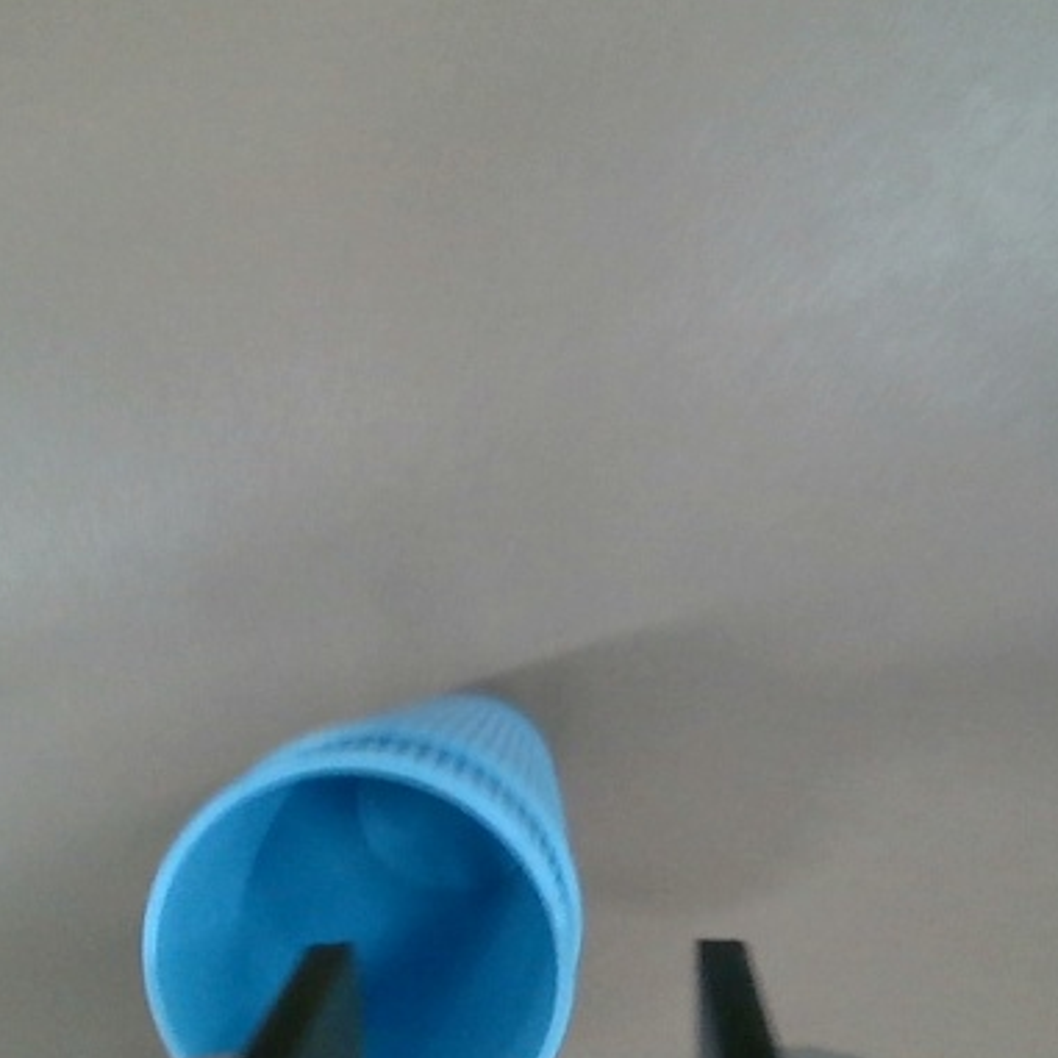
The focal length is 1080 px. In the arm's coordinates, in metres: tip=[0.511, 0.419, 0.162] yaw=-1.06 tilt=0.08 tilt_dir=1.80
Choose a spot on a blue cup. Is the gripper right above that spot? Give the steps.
Blue cup: at (401, 834)
Going straight down, the gripper lands at: (553, 893)
Error right in the image ≈ -0.054 m
Error up in the image ≈ -0.018 m (measured parallel to the ground, though from here the point appears above the landing spot)
Image right, in the arm's axes = (cos(yaw), sin(yaw)) = (cos(-1.06), sin(-1.06)) = (0.489, -0.872)
Image up, in the arm's axes = (-sin(yaw), cos(yaw)) = (0.872, 0.489)
Move = error right × image right + error up × image up = -0.054 × (0.489, -0.872) + (-0.018) × (0.872, 0.489) = (-0.042, 0.038) m
Goal = tip + move = (0.511, 0.419) + (-0.042, 0.038) = (0.469, 0.457) m
Length of the move = √((-0.042)² + 0.038²) = 0.057 m
Lined up (within 0.02 m)? 0.057 ≥ 0.02, so no
